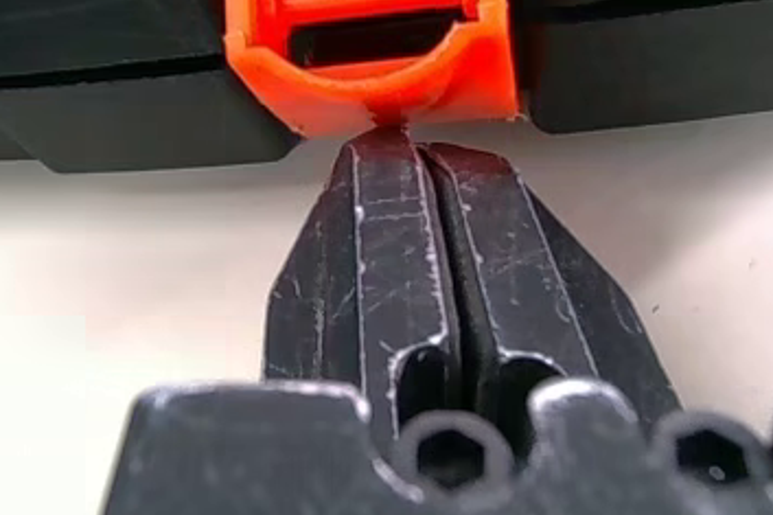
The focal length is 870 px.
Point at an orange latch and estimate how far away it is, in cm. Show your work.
Position in the image: (382, 31)
Endpoints: (225, 47), (506, 16)
Size in the image = √((506 - 225)² + (47 - 16)²) = 283 px
Physical size ≈ 2.6 cm
Distance from the camera = focal length · physical size / size in the image = 870 · 2.6 / 283 = 8.0 cm
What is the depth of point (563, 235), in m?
0.074
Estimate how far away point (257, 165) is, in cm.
12.5
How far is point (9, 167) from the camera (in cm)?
14.4
